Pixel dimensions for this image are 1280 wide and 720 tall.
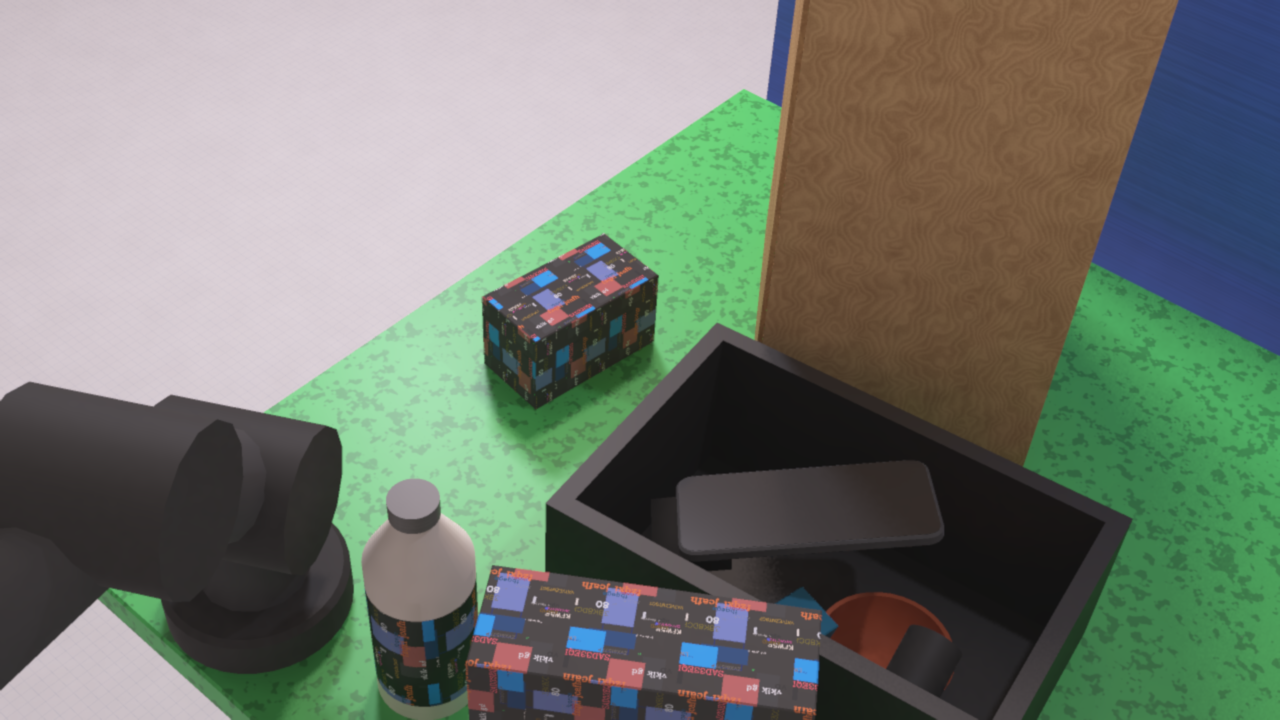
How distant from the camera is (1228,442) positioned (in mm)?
1140

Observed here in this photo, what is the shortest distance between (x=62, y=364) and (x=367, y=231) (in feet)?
1.67

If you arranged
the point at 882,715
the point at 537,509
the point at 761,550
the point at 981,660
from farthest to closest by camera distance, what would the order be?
the point at 537,509 > the point at 981,660 > the point at 761,550 > the point at 882,715

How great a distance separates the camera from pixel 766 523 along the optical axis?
3.029 feet

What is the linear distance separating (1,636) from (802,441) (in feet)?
1.74

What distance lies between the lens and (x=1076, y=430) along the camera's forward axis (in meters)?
1.14

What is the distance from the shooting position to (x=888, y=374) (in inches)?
41.58

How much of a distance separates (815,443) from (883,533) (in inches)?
5.32

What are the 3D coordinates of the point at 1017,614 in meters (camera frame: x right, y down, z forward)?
(0.254, 0.171, 1.012)

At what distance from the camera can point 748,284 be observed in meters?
1.25

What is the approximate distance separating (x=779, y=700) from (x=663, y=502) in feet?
0.89

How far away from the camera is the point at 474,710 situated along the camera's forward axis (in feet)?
2.47

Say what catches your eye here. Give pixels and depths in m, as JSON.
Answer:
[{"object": "box", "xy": [569, 319], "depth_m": 1.101}, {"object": "bottle", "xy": [420, 603], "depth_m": 0.853}]

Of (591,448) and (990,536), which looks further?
(591,448)

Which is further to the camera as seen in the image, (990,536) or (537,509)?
(537,509)

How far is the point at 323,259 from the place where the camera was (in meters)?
2.35

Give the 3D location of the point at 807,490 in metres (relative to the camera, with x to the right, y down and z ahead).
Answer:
(0.105, 0.082, 0.947)

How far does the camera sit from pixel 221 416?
0.90m
